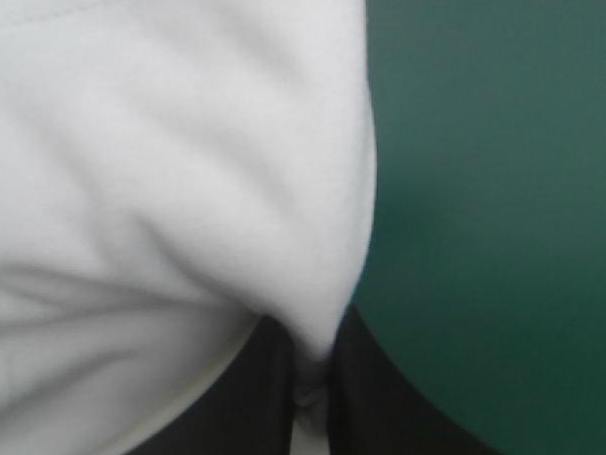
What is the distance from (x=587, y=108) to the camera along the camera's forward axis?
0.470 feet

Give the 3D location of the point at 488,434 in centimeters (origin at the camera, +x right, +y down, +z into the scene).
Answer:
(6.4, 7.1, 17.5)

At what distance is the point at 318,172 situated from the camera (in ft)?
0.357

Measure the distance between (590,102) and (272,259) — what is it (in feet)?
0.345

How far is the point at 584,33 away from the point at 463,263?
0.242 ft

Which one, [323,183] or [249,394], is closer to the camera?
[249,394]

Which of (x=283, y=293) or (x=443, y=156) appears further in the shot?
(x=443, y=156)

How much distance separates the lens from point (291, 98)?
4.34 inches

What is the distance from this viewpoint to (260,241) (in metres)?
0.109

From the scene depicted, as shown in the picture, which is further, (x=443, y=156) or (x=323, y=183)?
(x=443, y=156)

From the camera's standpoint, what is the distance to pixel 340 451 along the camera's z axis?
3.48 inches

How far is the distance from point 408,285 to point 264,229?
6.6cm

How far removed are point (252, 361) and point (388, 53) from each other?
9.2 cm

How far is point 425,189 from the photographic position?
0.149 m

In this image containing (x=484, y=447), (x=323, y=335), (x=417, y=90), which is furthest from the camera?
(x=417, y=90)

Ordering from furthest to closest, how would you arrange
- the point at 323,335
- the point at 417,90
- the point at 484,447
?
the point at 417,90
the point at 323,335
the point at 484,447

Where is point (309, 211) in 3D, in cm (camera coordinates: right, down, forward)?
(0.1, -0.3, 10.8)

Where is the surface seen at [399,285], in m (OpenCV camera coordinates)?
(0.030, 0.018, 0.157)

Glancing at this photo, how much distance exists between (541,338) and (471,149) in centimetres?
6.9

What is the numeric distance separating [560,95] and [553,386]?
0.097 m

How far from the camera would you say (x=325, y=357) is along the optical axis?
107 millimetres

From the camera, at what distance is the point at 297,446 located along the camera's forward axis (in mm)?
118

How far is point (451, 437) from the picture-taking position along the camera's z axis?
2.68 inches
